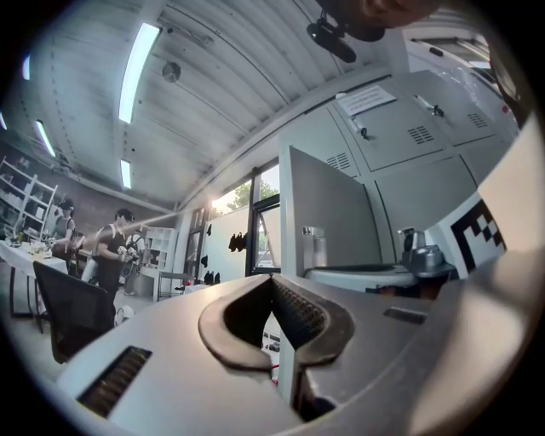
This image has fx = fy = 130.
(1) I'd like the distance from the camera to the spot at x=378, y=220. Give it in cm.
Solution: 26.1 cm.
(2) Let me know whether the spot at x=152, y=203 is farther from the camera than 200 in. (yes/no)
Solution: No.
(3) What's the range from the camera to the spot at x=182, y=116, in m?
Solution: 1.291 m.
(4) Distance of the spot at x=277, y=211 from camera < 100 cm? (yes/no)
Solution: No.
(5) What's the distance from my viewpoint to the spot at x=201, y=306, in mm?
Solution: 56 mm.
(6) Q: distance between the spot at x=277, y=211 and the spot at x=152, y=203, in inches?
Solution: 161.3 in.
